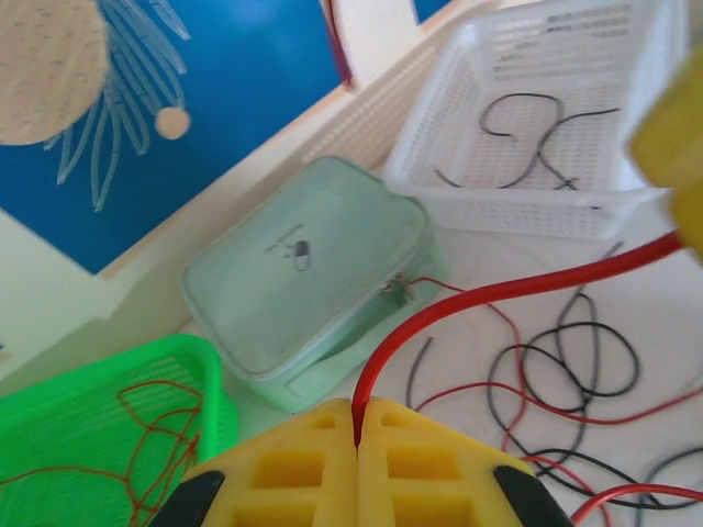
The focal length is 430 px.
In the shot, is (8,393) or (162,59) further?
(8,393)

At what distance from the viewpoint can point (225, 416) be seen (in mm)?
407

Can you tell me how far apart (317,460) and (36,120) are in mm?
483

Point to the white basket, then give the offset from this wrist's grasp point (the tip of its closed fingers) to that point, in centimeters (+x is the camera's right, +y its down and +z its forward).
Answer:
(516, 214), offset (16.5, -8.4, 34.3)

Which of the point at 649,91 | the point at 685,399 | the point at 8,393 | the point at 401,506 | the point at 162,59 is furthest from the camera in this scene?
the point at 8,393

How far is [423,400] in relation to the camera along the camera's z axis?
41.4 centimetres

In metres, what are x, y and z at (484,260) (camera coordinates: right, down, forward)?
(0.148, -0.002, 0.483)

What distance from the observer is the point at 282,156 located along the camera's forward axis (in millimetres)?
585

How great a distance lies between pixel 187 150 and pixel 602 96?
532 millimetres

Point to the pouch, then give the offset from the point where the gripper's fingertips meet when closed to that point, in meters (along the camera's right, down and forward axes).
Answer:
(302, 269), offset (-0.054, -0.028, 0.362)

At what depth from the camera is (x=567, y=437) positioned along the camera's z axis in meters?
0.352

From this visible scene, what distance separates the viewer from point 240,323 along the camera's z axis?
438mm

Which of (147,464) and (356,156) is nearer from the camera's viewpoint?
(147,464)

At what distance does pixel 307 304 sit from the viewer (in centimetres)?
42.4

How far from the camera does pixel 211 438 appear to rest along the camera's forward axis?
0.360 metres

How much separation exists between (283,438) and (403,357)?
38.6 cm

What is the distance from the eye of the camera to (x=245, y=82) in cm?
50.8

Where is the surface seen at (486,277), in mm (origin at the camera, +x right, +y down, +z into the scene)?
(146, 16, 470)
